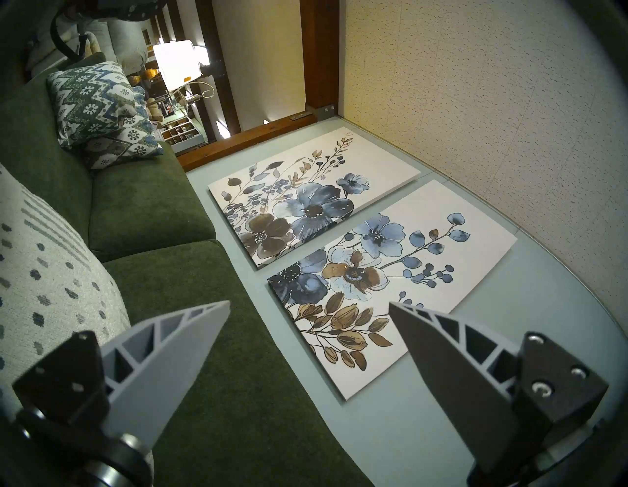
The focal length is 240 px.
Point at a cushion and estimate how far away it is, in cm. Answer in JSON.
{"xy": [147, 207], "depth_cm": 87.7}
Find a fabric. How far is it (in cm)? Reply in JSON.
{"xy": [247, 425], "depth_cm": 46.8}
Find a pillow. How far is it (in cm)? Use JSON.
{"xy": [92, 97], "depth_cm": 71.5}
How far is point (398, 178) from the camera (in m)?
1.506
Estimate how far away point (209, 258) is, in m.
0.818
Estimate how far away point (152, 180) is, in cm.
101.3
